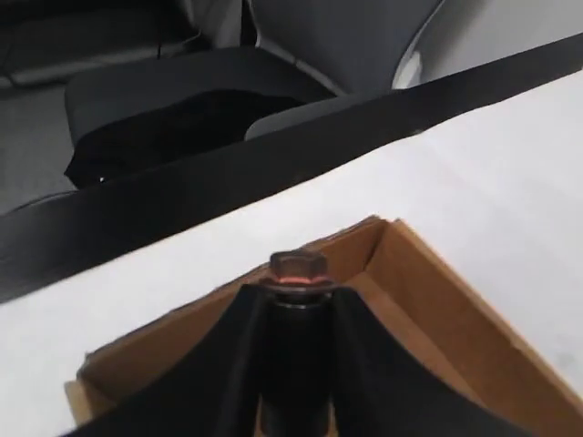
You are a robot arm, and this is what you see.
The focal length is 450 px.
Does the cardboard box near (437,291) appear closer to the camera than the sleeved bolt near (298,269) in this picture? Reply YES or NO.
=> NO.
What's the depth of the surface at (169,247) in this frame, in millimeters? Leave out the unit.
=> 245
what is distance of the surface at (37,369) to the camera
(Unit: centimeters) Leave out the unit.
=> 19.4
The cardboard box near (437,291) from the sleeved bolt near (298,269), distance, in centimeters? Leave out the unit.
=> 12.0
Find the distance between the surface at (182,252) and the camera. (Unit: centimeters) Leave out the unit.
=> 24.4
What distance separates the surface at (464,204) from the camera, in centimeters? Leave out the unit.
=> 29.5
